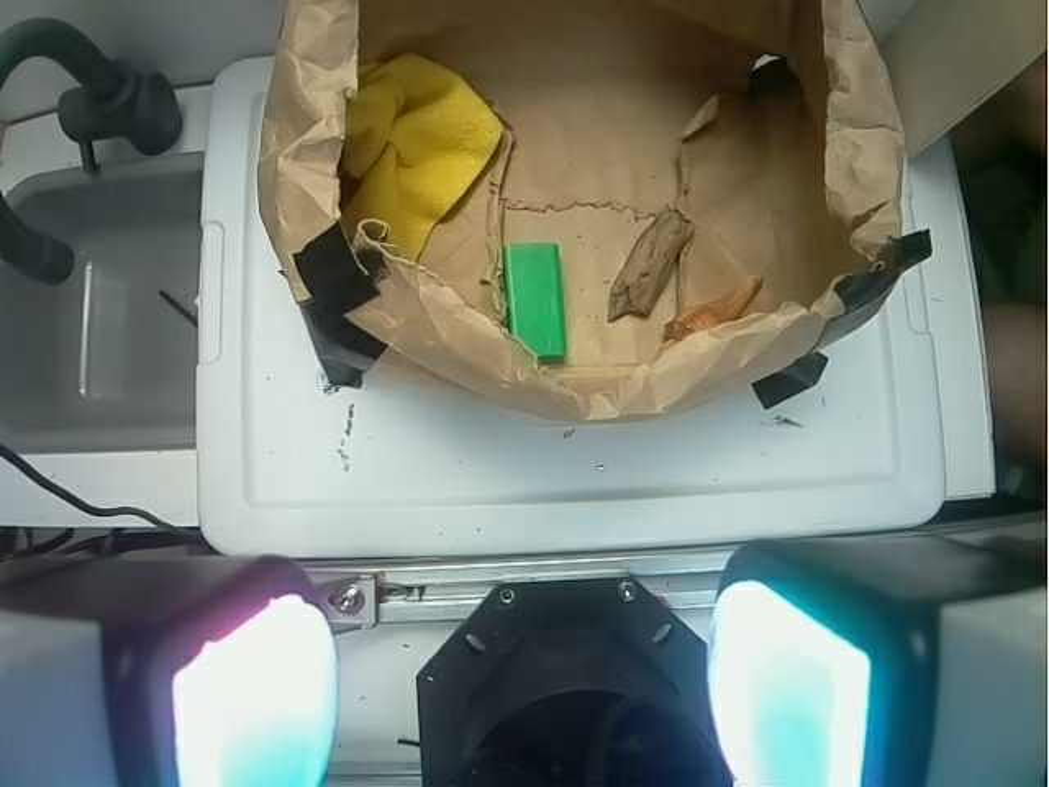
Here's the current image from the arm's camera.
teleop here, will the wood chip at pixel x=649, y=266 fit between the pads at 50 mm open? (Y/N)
Y

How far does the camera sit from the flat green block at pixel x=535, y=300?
277 mm

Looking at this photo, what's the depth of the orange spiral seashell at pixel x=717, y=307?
284 mm

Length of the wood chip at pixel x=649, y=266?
63 mm

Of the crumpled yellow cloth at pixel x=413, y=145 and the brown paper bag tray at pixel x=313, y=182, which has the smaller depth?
The brown paper bag tray

